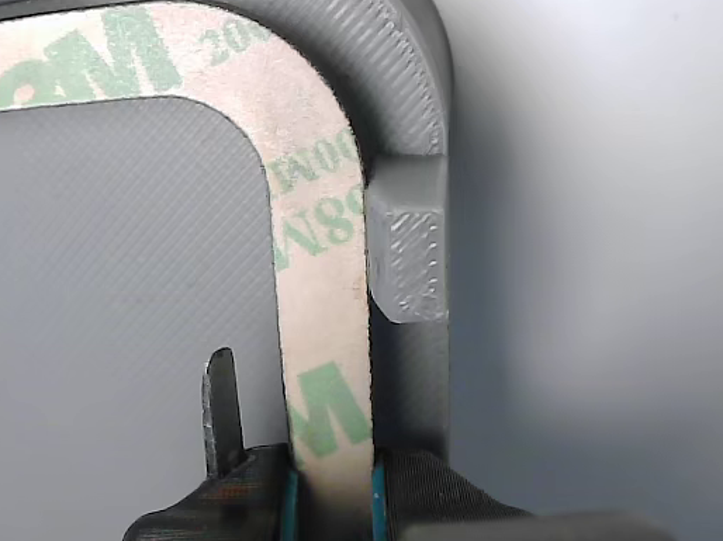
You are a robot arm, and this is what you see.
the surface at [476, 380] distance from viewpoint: 7 inches
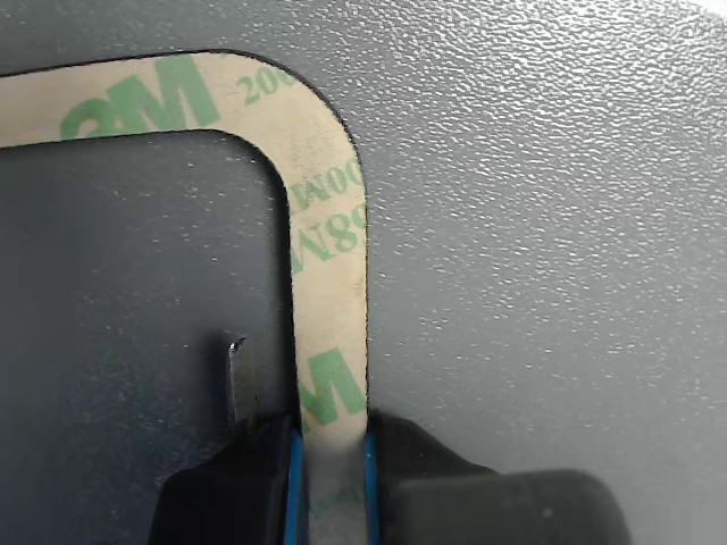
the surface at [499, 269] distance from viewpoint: 5 inches
